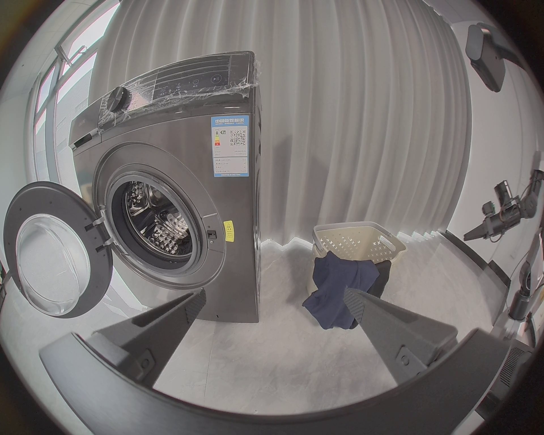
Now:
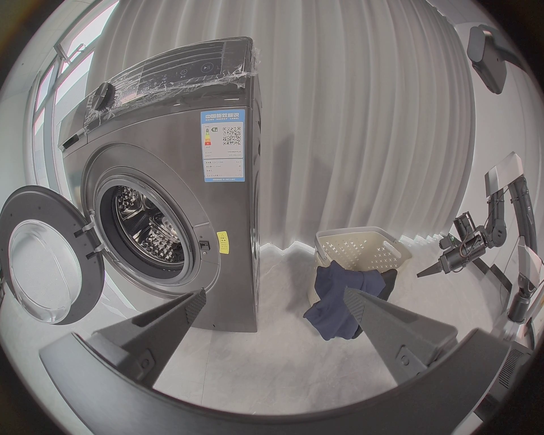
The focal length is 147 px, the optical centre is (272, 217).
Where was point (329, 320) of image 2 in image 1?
[327, 308]
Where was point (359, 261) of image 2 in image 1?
[355, 254]
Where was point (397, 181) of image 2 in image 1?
[393, 178]
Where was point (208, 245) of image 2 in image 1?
[215, 234]
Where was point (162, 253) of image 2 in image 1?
[168, 248]
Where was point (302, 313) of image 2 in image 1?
[301, 303]
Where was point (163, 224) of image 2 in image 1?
[168, 221]
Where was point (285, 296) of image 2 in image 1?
[285, 289]
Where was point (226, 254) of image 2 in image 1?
[231, 242]
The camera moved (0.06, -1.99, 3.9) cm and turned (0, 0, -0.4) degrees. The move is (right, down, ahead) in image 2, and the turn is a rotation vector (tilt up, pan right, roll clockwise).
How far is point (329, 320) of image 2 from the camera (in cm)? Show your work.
Match in image 1: (327, 308)
Lens distortion: too large to triangulate
Depth ≈ 38.9 cm
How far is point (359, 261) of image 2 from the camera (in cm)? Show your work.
Match in image 1: (355, 254)
Lens distortion: too large to triangulate
Depth ≈ 70.5 cm
